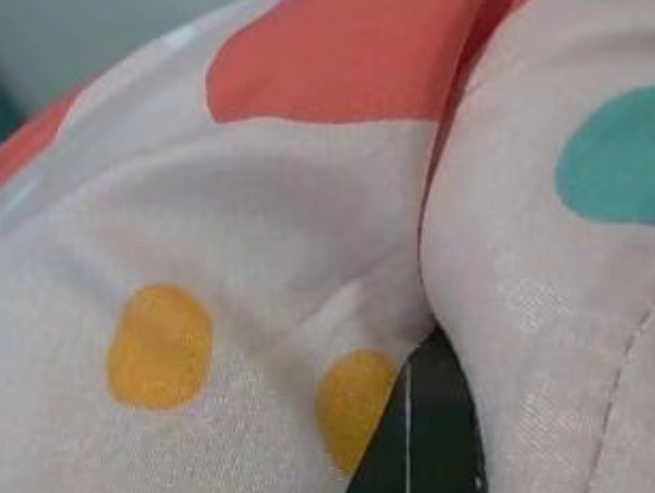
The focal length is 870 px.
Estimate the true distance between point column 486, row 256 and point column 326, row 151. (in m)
0.03 metres
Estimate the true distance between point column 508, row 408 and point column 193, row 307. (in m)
0.04 metres
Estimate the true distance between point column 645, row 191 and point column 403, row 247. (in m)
0.03 metres
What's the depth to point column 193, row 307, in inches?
4 inches
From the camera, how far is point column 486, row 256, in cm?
9 centimetres
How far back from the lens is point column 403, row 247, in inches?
4 inches
